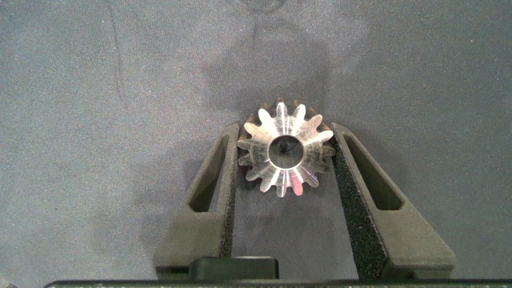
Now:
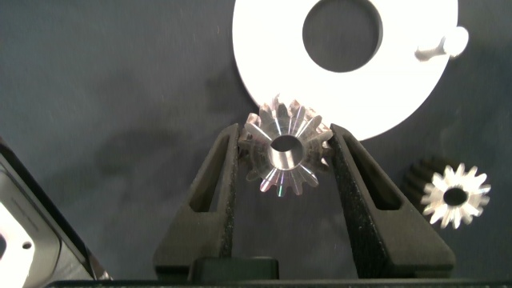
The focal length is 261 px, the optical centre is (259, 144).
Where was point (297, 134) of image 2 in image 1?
moved
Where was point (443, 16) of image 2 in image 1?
out of view
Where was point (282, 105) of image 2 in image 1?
moved
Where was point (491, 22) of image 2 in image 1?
out of view
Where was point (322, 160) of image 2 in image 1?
on the gripper
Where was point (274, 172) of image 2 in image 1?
moved
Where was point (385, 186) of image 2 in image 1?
on the gripper
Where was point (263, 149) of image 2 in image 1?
moved
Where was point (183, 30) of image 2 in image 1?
out of view
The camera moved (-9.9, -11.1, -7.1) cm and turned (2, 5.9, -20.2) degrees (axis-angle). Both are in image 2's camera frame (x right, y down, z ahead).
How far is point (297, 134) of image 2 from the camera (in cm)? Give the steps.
In image 1: it moved, so can't triangulate
Depth by eye ~ 10.9 cm
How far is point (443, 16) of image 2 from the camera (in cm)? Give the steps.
In image 1: out of view, so can't triangulate
Depth by eye ~ 15.4 cm
